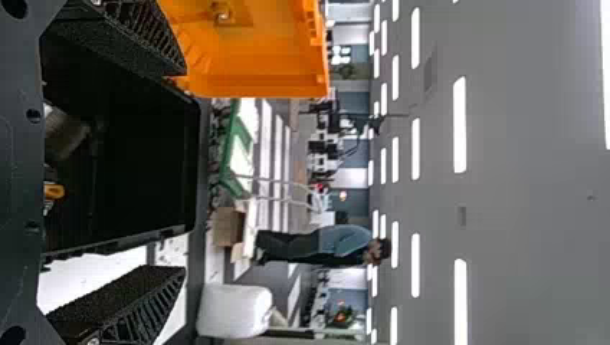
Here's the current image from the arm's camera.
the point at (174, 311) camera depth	2.08 meters
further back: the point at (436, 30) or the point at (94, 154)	the point at (436, 30)
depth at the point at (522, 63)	2.87 meters
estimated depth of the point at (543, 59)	2.58 meters
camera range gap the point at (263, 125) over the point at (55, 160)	4.11 meters
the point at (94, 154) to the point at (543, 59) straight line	3.26 meters
